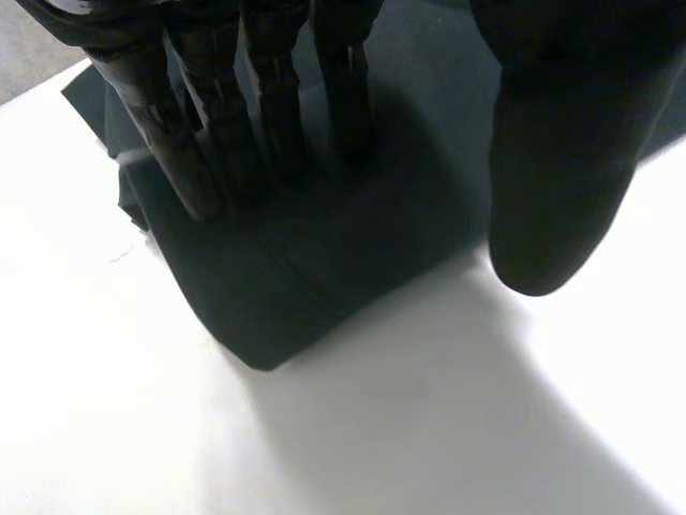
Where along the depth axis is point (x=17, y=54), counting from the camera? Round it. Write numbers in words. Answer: sixty-one centimetres
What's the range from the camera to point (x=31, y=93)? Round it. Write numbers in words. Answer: sixty-three centimetres
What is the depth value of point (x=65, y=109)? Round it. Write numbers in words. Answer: fifty-seven centimetres
